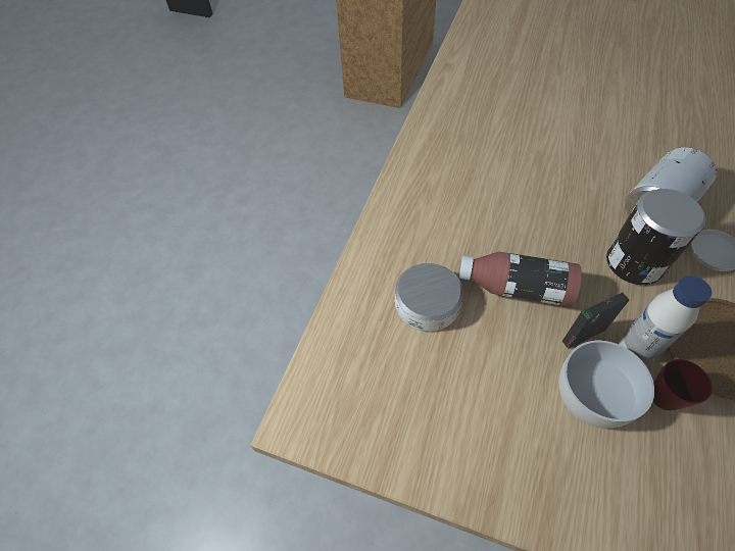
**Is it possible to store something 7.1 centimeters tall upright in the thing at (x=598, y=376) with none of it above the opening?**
no

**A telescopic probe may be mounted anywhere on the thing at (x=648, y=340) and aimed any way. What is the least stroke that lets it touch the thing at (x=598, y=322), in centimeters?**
1.9

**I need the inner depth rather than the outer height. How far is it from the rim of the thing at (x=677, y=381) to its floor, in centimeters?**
4.2

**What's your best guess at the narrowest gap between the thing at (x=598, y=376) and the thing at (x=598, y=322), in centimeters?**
1.1

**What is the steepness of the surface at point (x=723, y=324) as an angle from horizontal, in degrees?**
0

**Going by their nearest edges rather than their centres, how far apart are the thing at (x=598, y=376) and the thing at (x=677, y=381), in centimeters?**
0.5

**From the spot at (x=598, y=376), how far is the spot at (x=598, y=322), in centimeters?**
6.3

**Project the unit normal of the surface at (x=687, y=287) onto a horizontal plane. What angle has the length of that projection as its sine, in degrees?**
0

